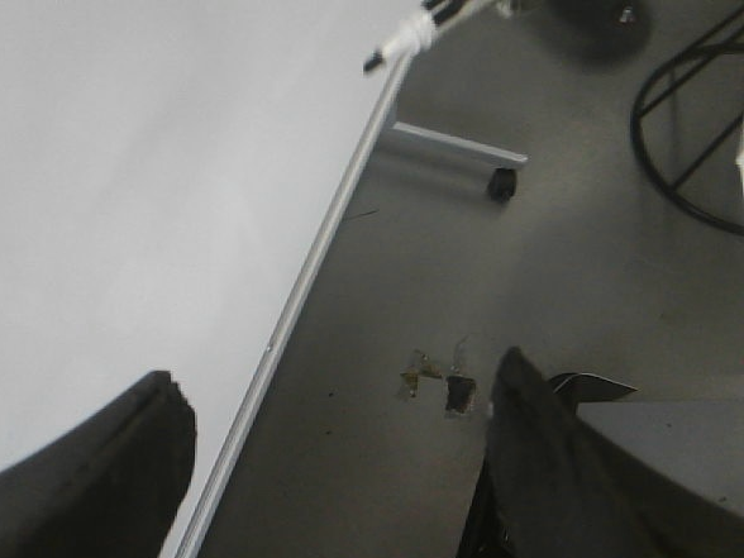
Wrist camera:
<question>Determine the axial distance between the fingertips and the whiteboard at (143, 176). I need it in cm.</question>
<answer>27.3 cm along the approach axis.</answer>
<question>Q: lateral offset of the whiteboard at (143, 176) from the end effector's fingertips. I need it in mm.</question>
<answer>From here, 112 mm to the left.</answer>
